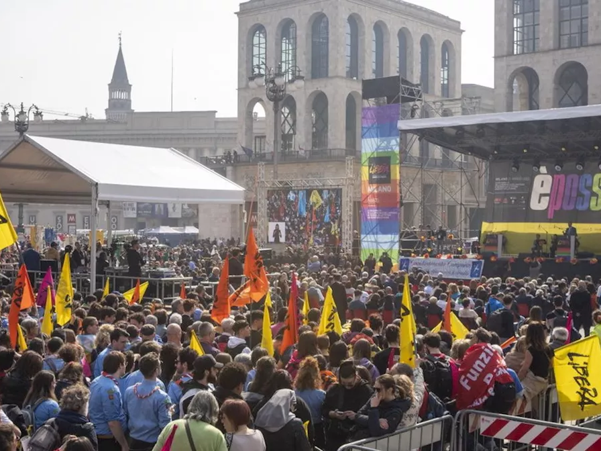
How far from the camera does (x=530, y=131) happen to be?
34.0 meters

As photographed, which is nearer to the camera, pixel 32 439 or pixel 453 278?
pixel 32 439

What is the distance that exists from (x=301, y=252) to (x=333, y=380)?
30.6 m

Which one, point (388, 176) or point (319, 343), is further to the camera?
point (388, 176)

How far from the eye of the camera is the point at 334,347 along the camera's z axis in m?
8.90

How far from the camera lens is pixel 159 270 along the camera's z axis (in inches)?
843

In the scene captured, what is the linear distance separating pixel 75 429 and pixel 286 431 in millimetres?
1513

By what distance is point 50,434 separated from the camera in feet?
20.9

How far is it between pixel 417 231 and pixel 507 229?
439cm

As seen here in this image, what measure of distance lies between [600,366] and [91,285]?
12646mm

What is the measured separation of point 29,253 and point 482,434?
16.7 metres

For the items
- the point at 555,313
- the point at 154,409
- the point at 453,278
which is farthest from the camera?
the point at 453,278

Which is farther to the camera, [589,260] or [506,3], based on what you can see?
[506,3]

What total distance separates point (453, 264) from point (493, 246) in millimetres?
7775

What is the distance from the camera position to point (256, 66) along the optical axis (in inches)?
2384

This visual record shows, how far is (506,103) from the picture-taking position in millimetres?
52035

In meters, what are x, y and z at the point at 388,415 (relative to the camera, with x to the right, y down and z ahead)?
(0.71, 1.53, 7.43)

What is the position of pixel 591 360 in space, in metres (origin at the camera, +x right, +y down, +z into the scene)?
(2.76, 1.28, 8.73)

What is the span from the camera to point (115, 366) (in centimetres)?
759

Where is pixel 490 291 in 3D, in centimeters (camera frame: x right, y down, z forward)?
(386, 134, 1867)

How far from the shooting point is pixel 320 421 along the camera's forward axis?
7.93 metres

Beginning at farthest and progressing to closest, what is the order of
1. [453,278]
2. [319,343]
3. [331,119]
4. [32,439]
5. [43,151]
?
1. [331,119]
2. [453,278]
3. [43,151]
4. [319,343]
5. [32,439]

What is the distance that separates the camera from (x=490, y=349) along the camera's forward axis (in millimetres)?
8827
